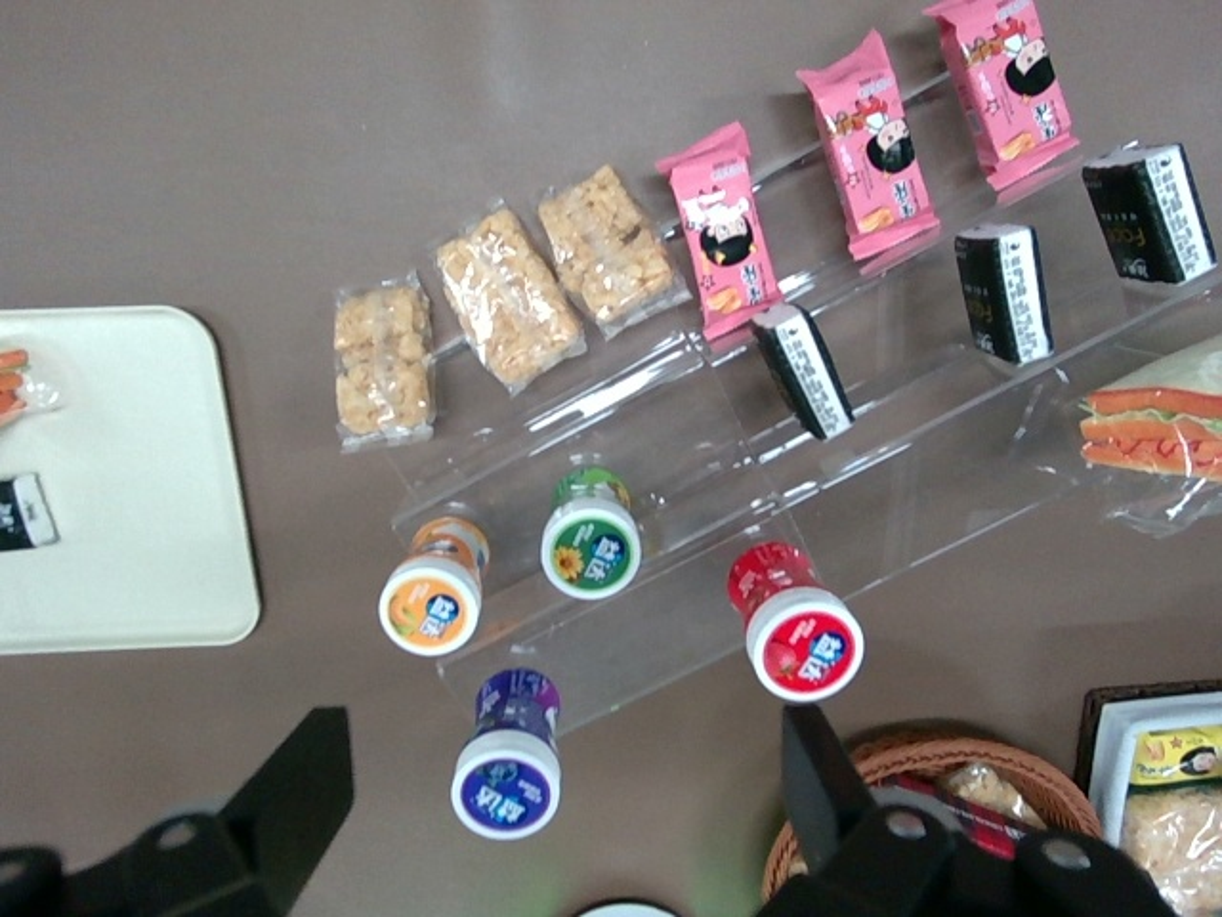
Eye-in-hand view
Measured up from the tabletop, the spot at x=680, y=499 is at 2 centimeters.
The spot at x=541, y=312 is 5 centimeters above the tabletop.
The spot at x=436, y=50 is 0 centimeters above the tabletop.
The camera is 55 centimeters above the tabletop.
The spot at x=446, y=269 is 2 centimeters above the tabletop.
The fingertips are 41 centimeters off the tabletop.
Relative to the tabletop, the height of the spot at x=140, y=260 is 0 centimeters.
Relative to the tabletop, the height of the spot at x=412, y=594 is 17 centimeters.
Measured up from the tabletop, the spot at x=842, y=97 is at 6 centimeters.
